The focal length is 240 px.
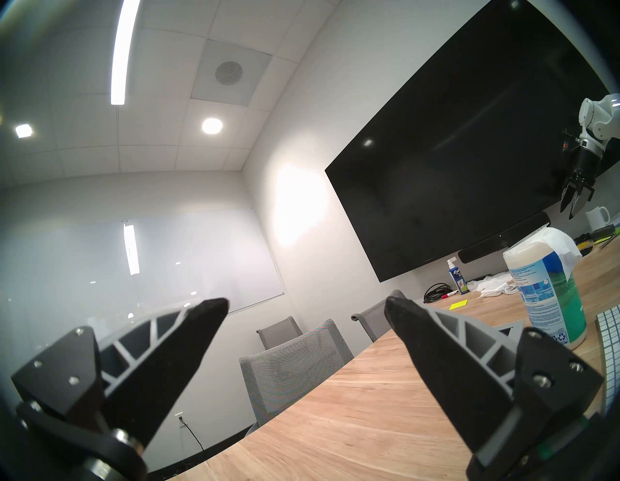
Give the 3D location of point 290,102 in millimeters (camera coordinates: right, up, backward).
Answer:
(-178, 1343, -2222)

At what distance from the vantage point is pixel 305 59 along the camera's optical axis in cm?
196.9

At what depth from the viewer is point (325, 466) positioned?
35.0 centimetres

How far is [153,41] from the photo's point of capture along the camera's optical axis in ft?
4.48

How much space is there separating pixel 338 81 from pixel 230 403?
295.8cm

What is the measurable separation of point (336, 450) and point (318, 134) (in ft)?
6.77

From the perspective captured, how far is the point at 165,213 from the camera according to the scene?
8.158 feet

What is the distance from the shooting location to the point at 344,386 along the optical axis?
0.69 metres

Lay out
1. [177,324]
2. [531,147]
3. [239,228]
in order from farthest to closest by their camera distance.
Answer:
[239,228] → [531,147] → [177,324]

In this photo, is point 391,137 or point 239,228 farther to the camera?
point 239,228

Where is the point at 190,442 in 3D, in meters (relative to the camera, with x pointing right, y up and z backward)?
(-1.028, -1.782, -1.702)

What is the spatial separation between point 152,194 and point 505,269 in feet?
10.49

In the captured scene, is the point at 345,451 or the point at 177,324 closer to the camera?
the point at 177,324

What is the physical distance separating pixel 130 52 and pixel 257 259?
7.618 ft

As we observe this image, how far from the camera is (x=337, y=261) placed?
6.757 ft

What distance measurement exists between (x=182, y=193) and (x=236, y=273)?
1.16 meters

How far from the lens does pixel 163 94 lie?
1.82m

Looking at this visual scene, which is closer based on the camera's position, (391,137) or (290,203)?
(391,137)

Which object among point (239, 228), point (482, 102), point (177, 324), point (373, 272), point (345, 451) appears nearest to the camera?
point (177, 324)

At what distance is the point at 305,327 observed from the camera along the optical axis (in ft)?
8.69

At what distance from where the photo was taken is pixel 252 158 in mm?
2937

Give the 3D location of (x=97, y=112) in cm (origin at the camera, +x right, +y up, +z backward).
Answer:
(-182.2, 109.1, -163.2)

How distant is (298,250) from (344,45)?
6.124 ft
